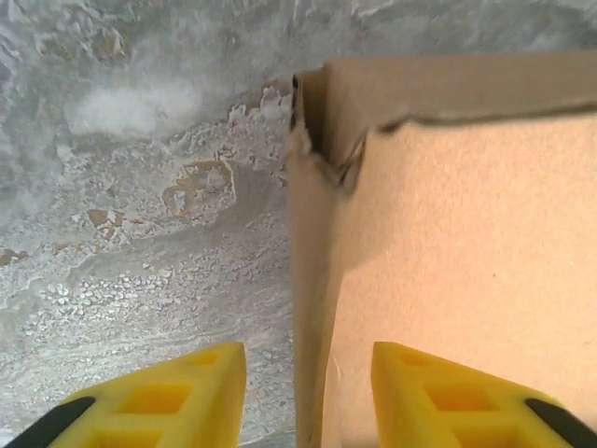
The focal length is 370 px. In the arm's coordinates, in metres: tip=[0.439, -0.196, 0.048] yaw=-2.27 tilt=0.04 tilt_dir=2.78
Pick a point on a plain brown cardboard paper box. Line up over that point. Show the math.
Plain brown cardboard paper box: pixel (442, 172)
Where the gripper would land: (307, 302)
Offset right in the picture: about 0.035 m
Offset up in the picture: about 0.042 m
Picture right, in the arm's axes = (cos(yaw), sin(yaw)) = (cos(-2.27), sin(-2.27)) = (-0.644, -0.765)
Picture up, in the arm's axes = (-sin(yaw), cos(yaw)) = (0.765, -0.644)
Move = offset right * picture right + offset up * picture up = 0.035 * (-0.644, -0.765) + 0.042 * (0.765, -0.644) = (0.010, -0.054) m
New position = tip + move = (0.439, -0.196) + (0.010, -0.054) = (0.449, -0.250) m
Length of the move = sqrt(0.010^2 + (-0.054)^2) = 0.055 m
Lined up before the move (within 0.02 m)? 0.055 >= 0.02, so no
